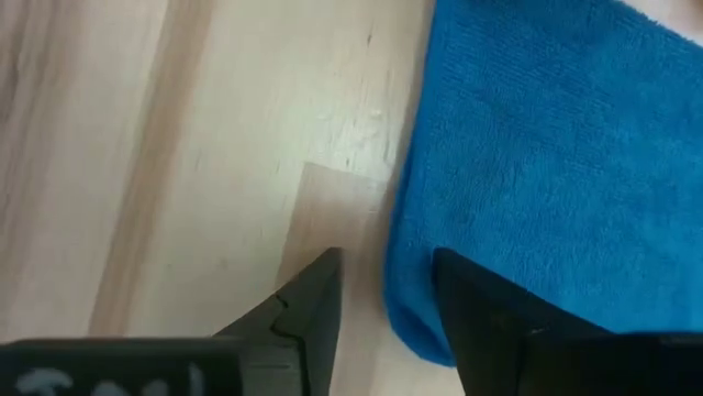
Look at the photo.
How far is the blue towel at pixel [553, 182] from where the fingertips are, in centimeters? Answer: 6.6
